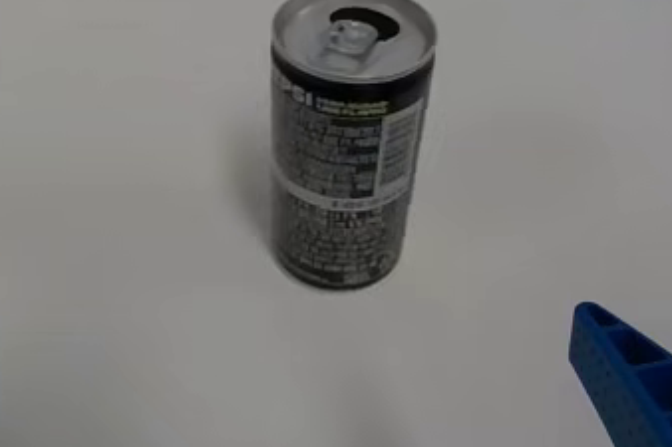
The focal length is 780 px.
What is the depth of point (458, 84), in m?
0.38
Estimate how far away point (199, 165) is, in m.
0.34
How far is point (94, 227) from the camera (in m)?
0.31
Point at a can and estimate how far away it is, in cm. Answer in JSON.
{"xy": [348, 90], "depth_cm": 22.7}
